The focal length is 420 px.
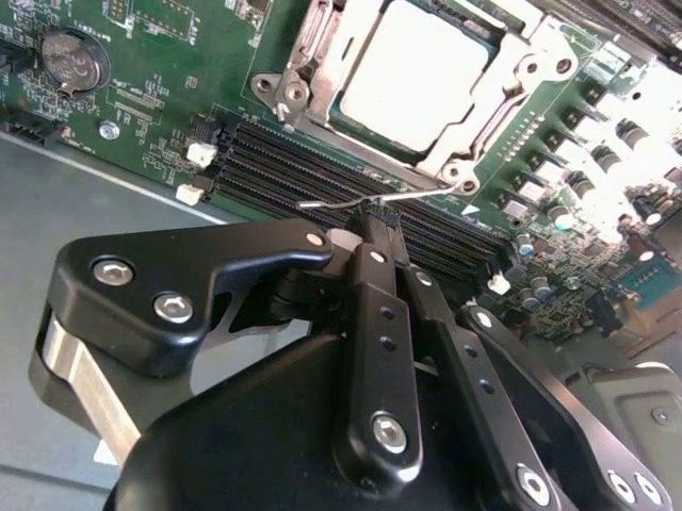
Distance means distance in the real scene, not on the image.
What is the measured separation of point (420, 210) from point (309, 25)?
8.9 cm

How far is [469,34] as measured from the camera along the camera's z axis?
13.9cm

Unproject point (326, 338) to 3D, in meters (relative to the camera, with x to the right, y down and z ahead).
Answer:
(-0.003, 0.018, 0.088)

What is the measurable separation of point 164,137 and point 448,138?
0.116 m

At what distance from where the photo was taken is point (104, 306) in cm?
6.7

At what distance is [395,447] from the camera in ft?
0.204

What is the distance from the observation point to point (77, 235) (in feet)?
0.512

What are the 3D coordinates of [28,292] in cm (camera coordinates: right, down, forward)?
(-10.0, 1.2, 13.3)

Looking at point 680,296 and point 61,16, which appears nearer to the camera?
point 61,16

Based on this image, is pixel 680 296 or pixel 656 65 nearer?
pixel 656 65

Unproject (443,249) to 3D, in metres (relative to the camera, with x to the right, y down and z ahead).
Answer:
(0.050, -0.002, 0.205)

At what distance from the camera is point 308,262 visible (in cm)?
10.8

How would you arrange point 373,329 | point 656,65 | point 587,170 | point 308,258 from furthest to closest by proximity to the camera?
point 587,170 → point 656,65 → point 308,258 → point 373,329

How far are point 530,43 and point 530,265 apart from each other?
109 mm

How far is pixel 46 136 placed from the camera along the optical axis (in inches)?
6.82

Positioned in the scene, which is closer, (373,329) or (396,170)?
(373,329)

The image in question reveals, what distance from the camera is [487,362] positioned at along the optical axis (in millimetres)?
92

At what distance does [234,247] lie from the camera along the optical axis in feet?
0.312

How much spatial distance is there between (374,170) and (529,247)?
0.080 m

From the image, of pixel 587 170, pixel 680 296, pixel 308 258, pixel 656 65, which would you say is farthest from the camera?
pixel 680 296

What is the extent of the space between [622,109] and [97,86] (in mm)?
201

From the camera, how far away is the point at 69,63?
153mm

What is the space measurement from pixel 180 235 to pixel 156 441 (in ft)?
0.152
